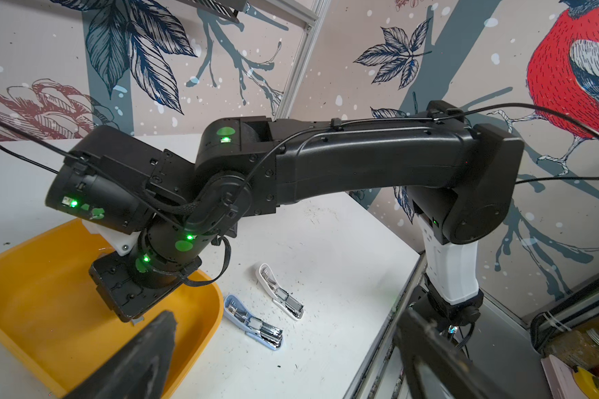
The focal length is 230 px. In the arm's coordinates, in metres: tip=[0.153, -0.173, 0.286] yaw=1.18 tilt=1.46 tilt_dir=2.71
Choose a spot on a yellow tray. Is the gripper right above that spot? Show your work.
Yellow tray: at (32, 297)
Going straight down, the gripper lands: below the image
Error right in the image ≈ -0.235 m
Error up in the image ≈ 0.124 m
Image right, in the arm's axes = (cos(yaw), sin(yaw)) = (cos(1.18), sin(1.18)) = (0.381, 0.925)
Image up, in the arm's axes = (-sin(yaw), cos(yaw)) = (-0.925, 0.381)
Move = error right * image right + error up * image up = -0.235 * (0.381, 0.925) + 0.124 * (-0.925, 0.381) = (-0.204, -0.170) m
Goal = tip + move = (0.153, -0.173) + (-0.204, -0.170) = (-0.051, -0.343) m
Distance to move = sqrt((-0.204)^2 + (-0.170)^2) = 0.266 m
Lined up (within 0.02 m)? 0.266 >= 0.02, so no
